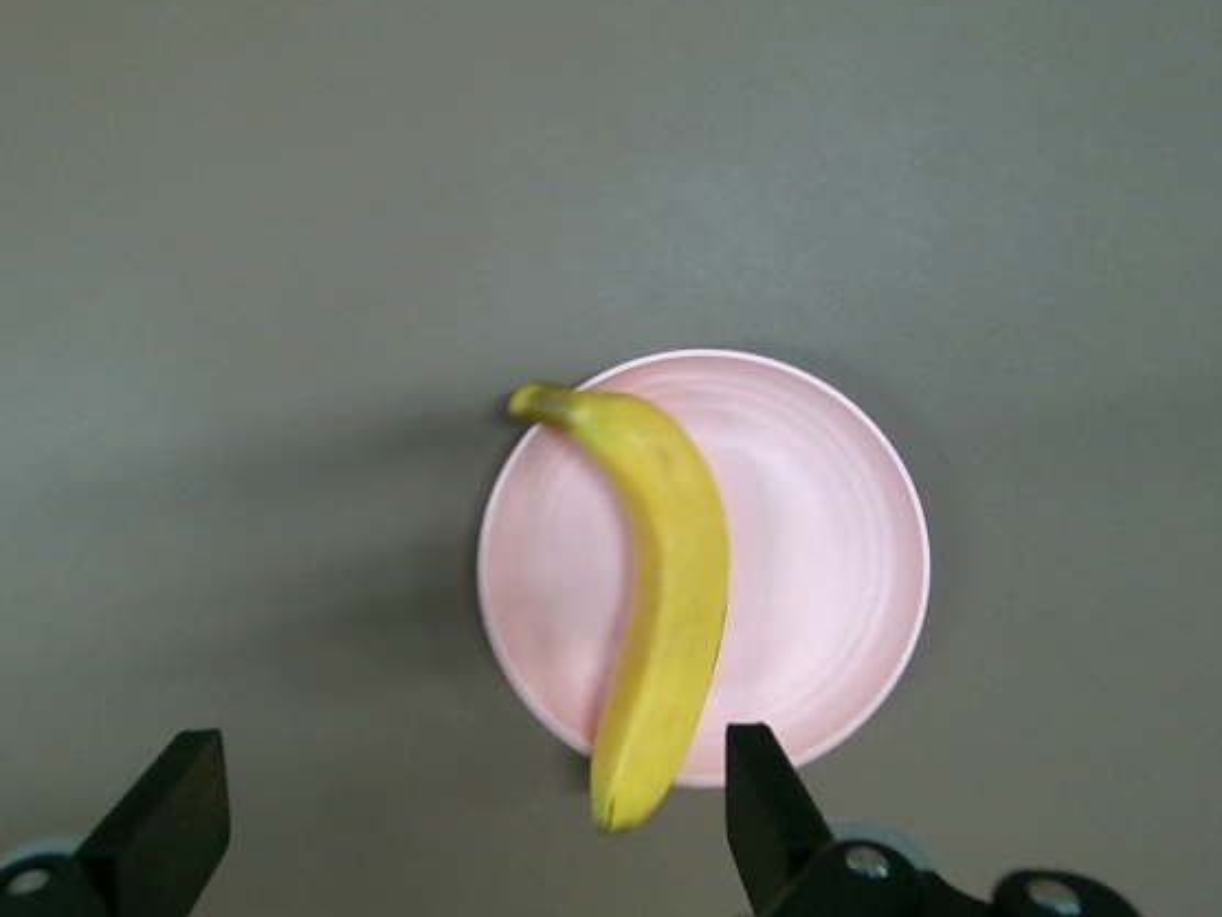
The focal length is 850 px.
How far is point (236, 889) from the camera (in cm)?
43.9
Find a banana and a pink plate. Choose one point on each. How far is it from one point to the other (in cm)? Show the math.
Banana: pixel (651, 462), depth ≈ 35.1 cm
Pink plate: pixel (827, 533), depth ≈ 38.6 cm
Gap in the image plane ≈ 9.1 cm
Depth gap = 38.6 − 35.1 = 3.5 cm
Total distance = √(gap in the image plane² + depth gap²) = √(9.1² + 3.5²) = 9.7 cm
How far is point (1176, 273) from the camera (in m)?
0.370
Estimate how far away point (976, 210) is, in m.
0.375
